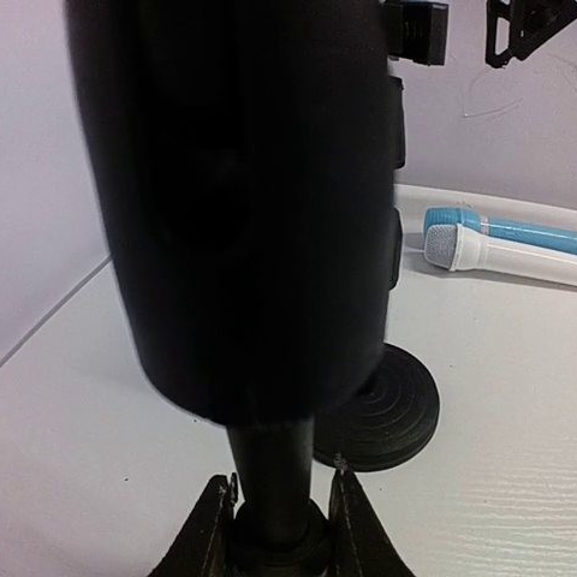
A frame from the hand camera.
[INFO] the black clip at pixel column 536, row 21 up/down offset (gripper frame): up by 18.2 cm
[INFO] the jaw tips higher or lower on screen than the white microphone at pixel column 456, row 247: lower
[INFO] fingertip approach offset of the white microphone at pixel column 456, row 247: 29.6 cm
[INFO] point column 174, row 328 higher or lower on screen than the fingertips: higher
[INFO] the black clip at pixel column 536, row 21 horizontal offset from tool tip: right by 22.0 cm
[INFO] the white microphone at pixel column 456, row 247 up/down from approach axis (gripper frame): down by 4.3 cm
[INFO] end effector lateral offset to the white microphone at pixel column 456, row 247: right by 17.3 cm
